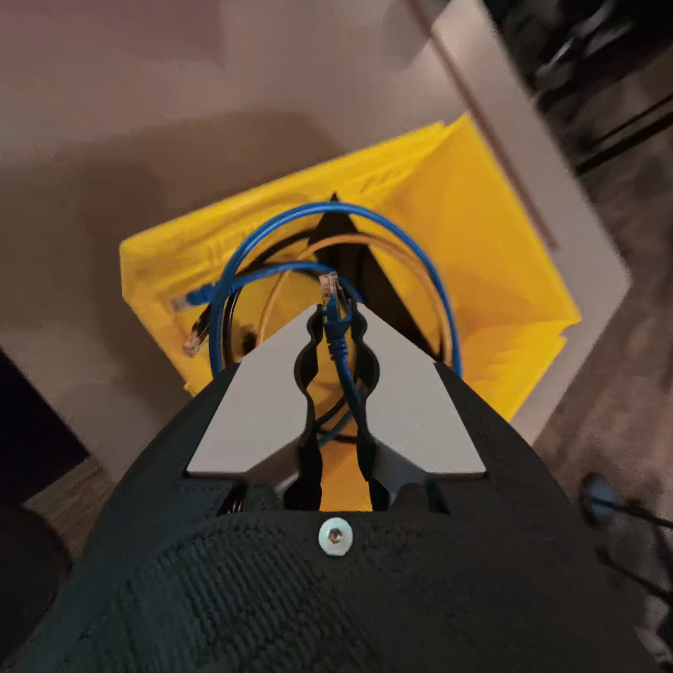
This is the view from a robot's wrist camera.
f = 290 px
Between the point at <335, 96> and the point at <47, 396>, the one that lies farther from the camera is the point at <335, 96>.
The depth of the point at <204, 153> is 25.7 centimeters.
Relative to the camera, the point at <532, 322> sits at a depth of 29.8 centimeters.
